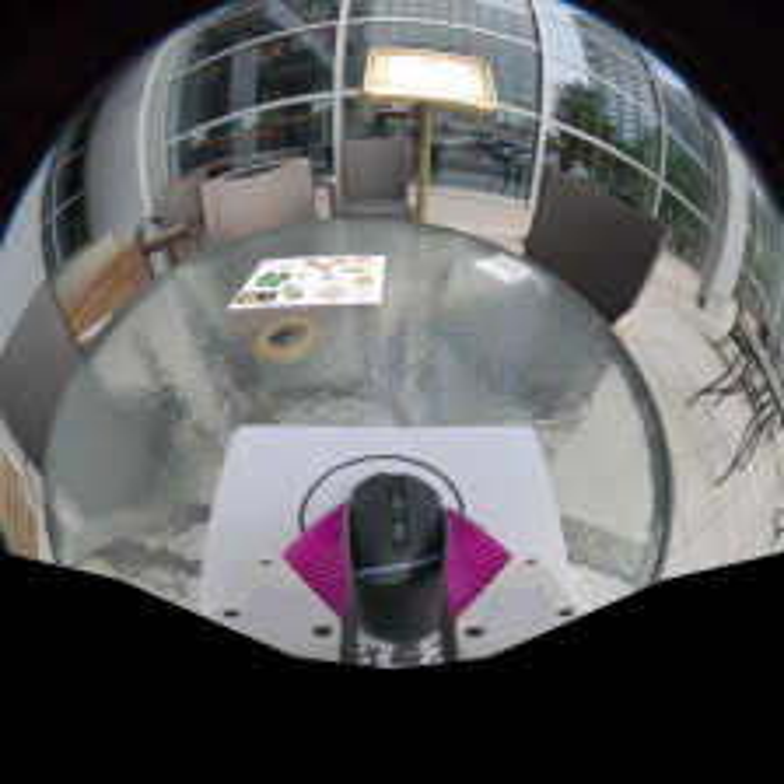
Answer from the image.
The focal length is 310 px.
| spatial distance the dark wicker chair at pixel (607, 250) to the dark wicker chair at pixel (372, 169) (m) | 1.858 |
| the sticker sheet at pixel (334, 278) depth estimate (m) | 0.425 |
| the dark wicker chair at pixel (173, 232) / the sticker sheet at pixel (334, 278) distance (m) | 2.417 |
